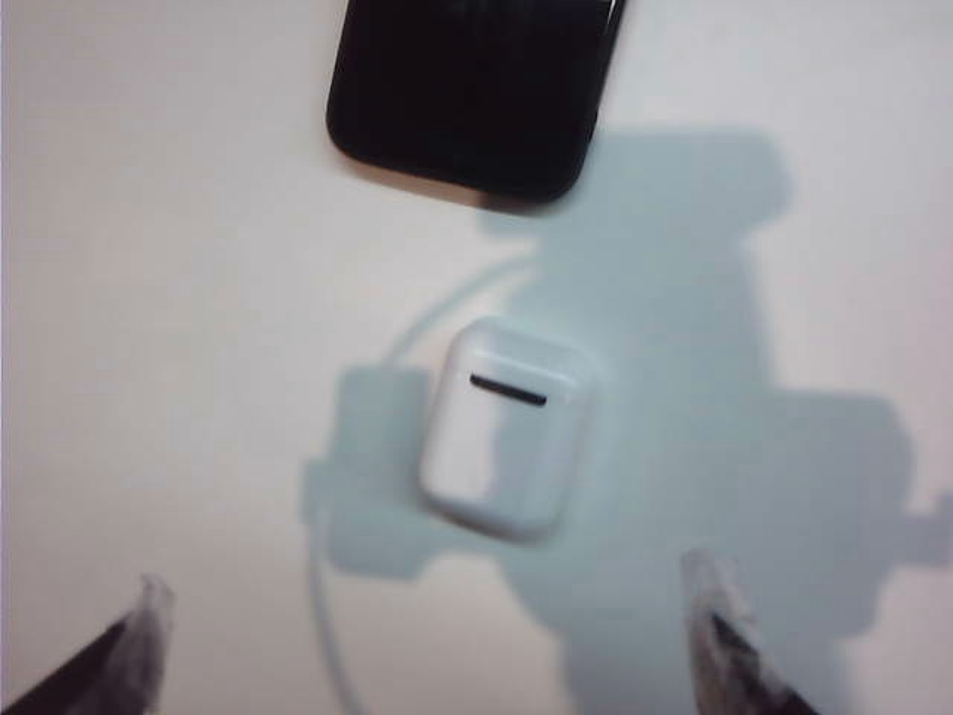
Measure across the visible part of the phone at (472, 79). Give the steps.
True size ≈ 8.0 cm
Opposite edges: (339, 53), (597, 105)
Size in pixels = √((597 − 339)² + (105 − 53)²) = 263 px
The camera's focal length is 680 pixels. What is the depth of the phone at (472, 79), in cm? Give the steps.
Distance = focal length × true size / size in pixels = 680 × 8.0 / 263 = 20.7 cm
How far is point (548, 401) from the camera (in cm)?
18.2
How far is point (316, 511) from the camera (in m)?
0.22
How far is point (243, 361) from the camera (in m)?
0.22
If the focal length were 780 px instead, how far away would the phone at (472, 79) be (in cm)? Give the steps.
Distance = focal length × true size / size in pixels = 780 × 8.0 / 263 = 23.7 cm
